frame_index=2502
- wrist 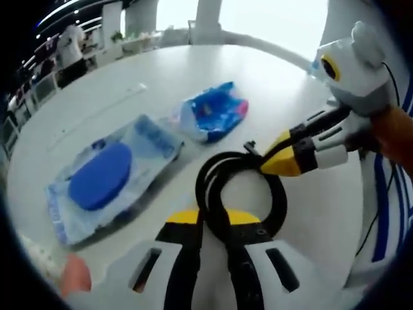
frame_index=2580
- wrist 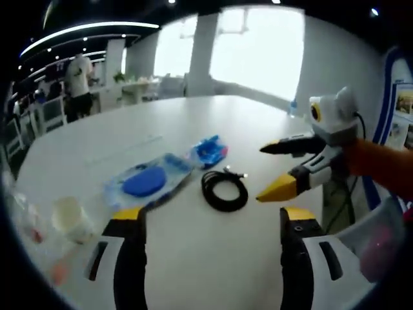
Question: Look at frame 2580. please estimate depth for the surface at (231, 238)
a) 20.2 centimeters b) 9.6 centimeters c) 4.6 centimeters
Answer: a)

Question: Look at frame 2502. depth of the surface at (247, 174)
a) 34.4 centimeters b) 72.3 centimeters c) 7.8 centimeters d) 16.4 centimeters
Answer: d)

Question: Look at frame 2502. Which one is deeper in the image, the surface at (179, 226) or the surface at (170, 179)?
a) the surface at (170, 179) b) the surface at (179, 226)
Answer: a)

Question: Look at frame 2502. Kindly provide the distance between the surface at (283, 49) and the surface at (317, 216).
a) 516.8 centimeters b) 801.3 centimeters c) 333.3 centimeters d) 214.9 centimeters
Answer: d)

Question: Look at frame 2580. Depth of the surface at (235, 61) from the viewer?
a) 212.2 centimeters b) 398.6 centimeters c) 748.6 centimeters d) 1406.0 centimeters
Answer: a)

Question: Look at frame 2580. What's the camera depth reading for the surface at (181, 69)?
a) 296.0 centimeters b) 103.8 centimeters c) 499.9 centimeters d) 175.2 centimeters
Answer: a)

